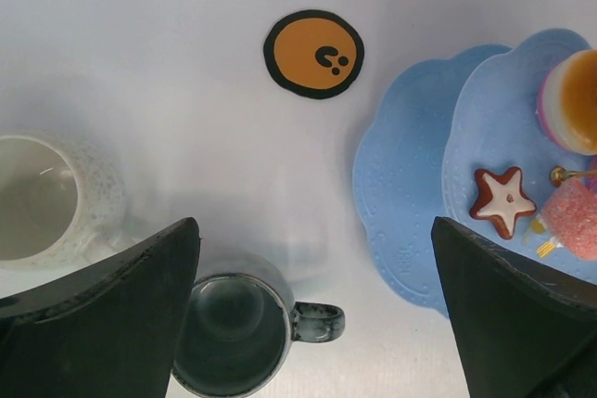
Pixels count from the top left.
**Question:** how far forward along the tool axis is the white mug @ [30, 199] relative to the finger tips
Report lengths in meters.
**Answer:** 0.097 m.

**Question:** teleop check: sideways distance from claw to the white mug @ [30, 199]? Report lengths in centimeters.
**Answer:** Left 21.6 cm.

